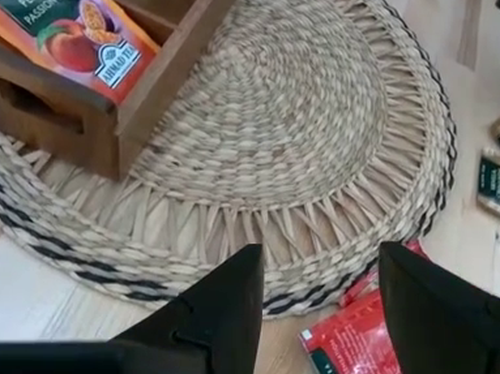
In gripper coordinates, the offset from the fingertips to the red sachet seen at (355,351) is 3 cm right, 11 cm down and 10 cm forward.
